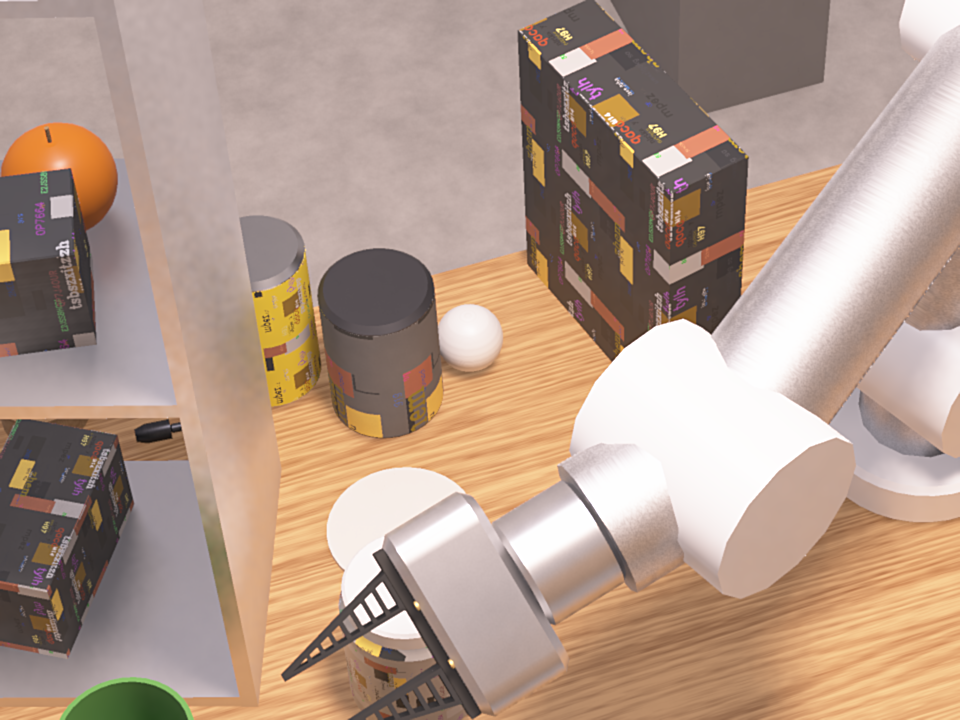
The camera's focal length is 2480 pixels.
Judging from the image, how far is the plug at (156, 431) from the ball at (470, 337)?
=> 21 cm
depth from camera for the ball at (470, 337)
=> 162 cm
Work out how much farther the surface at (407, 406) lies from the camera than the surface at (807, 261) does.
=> 31 cm
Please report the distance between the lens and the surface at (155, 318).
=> 131 cm
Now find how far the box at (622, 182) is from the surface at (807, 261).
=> 25 cm
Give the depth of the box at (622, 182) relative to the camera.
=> 151 cm
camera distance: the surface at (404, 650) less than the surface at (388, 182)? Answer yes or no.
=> yes
